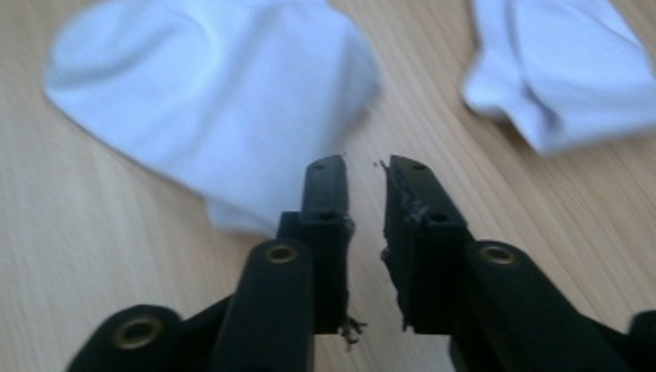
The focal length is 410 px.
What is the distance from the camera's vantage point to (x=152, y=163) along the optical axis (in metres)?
0.154

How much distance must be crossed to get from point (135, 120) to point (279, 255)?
0.116 metres

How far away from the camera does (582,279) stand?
0.179 metres

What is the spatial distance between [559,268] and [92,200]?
19.5 cm

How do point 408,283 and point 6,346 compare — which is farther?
point 6,346

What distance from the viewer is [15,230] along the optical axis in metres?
0.144

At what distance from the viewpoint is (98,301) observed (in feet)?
0.464

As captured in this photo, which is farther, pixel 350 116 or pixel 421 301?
pixel 350 116

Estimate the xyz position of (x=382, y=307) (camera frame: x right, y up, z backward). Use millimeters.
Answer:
(21, -47, -159)

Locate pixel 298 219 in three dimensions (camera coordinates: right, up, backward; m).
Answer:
(-0.006, -0.006, -0.079)

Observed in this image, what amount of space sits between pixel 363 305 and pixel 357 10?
0.472 ft

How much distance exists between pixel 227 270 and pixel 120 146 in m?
0.063

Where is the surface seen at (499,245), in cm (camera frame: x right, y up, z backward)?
(3.1, -1.1, -7.3)

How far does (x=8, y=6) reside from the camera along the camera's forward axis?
0.171m

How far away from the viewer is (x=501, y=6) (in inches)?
8.58

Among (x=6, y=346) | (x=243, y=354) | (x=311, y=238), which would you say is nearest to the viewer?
(x=243, y=354)

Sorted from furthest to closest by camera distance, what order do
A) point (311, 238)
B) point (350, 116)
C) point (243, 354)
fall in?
1. point (350, 116)
2. point (311, 238)
3. point (243, 354)

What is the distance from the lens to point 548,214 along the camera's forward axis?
0.612ft

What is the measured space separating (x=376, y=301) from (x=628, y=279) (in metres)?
0.118

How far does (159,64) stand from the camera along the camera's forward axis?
0.165 meters

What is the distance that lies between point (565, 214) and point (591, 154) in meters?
0.038

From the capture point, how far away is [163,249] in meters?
0.151

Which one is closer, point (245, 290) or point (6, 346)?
point (245, 290)
